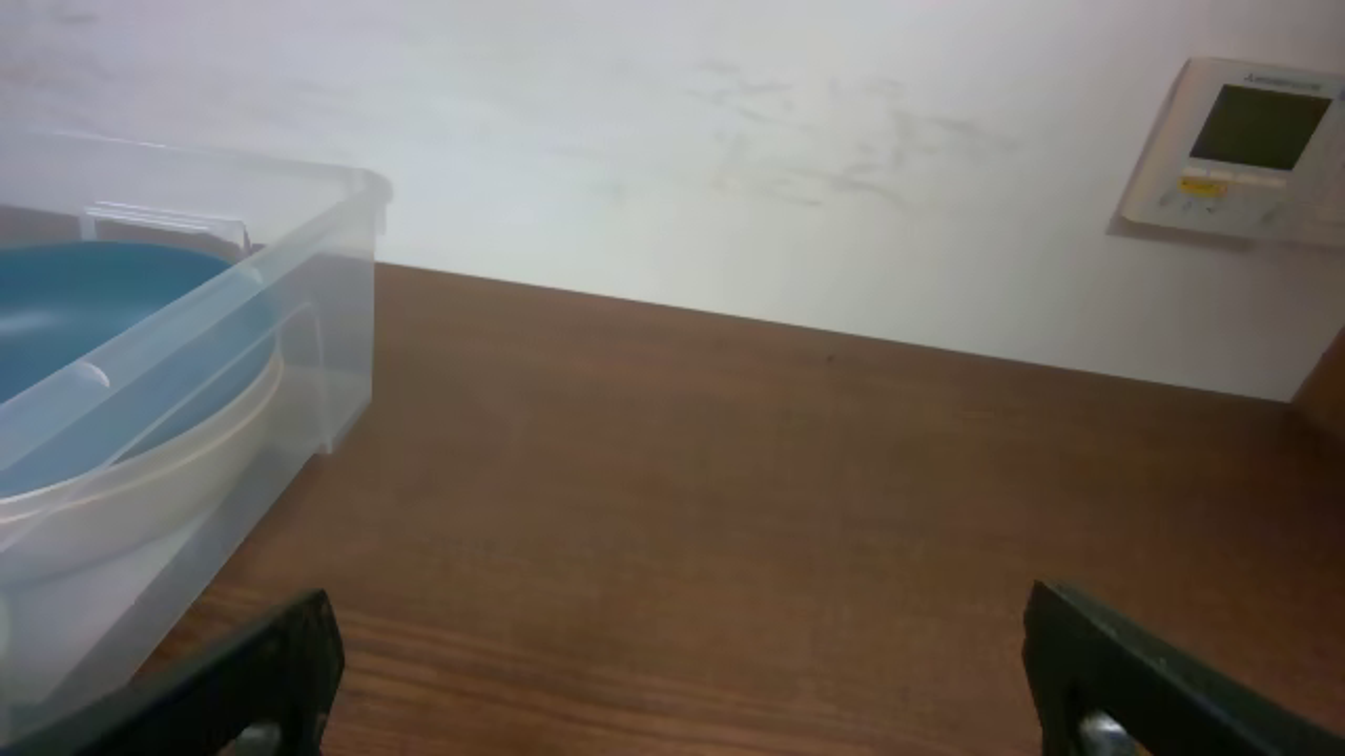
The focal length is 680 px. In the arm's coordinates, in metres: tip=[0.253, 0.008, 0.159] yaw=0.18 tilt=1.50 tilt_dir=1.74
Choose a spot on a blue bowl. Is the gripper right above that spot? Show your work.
Blue bowl: pixel (87, 286)
Where the gripper would land: below the image
Offset right in the image ≈ -0.311 m
Offset up in the image ≈ 0.281 m
Image right, in the arm's axes = (cos(yaw), sin(yaw)) = (cos(0.18), sin(0.18)) = (0.984, 0.179)
Image up, in the arm's axes = (-sin(yaw), cos(yaw)) = (-0.179, 0.984)
Move = offset right × image right + offset up × image up = -0.311 × (0.984, 0.179) + 0.281 × (-0.179, 0.984) = (-0.356, 0.221) m
New position = tip + move = (0.253, 0.008) + (-0.356, 0.221) = (-0.103, 0.229) m
Length of the move = √((-0.356)² + 0.221²) = 0.419 m
Lined up (within 0.02 m)? 0.419 ≥ 0.02, so no
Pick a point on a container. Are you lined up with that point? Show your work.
Container: pixel (122, 534)
Where the gripper would land: below the image
Offset right in the image ≈ -0.185 m
Offset up in the image ≈ 0.121 m
Image right, in the arm's axes = (cos(yaw), sin(yaw)) = (cos(0.18), sin(0.18)) = (0.984, 0.179)
Image up, in the arm's axes = (-sin(yaw), cos(yaw)) = (-0.179, 0.984)
Move = offset right × image right + offset up × image up = -0.185 × (0.984, 0.179) + 0.121 × (-0.179, 0.984) = (-0.204, 0.086) m
New position = tip + move = (0.253, 0.008) + (-0.204, 0.086) = (0.049, 0.094) m
Length of the move = √((-0.204)² + 0.086²) = 0.221 m
Lined up (within 0.02 m)? 0.221 ≥ 0.02, so no
